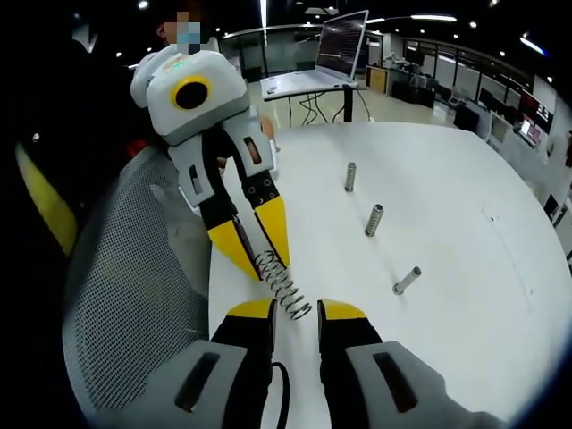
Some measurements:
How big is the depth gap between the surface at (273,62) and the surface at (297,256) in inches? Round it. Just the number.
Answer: 160
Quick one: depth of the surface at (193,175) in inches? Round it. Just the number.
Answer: 5
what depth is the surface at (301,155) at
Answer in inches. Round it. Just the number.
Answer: 17
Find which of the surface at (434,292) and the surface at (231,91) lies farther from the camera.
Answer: surface at (434,292)
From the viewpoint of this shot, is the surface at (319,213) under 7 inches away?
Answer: no
